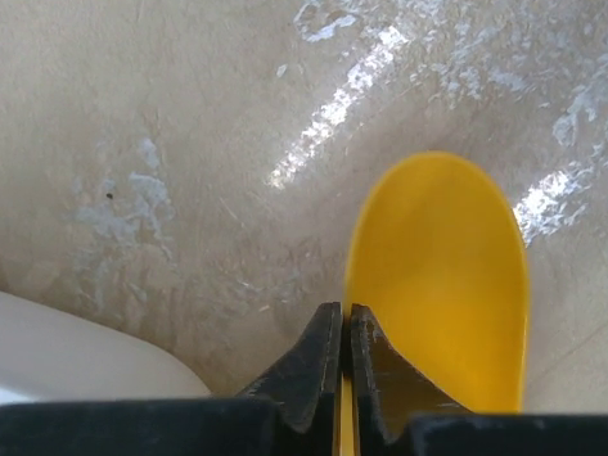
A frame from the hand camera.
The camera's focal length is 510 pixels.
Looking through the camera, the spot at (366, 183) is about 0.179 m away.
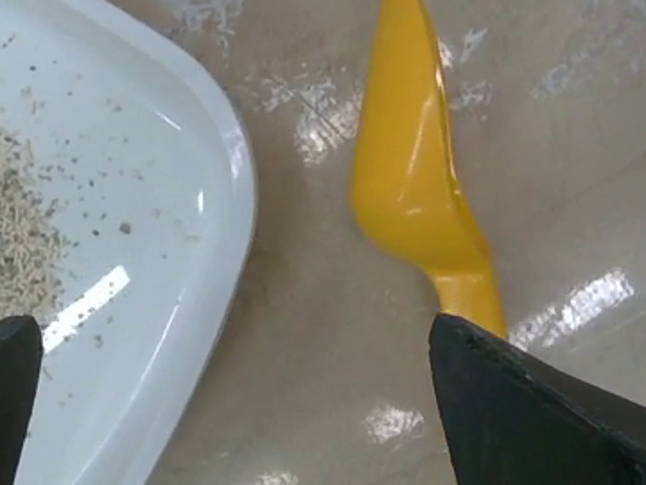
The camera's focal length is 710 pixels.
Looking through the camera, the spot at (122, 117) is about 0.312 m away.
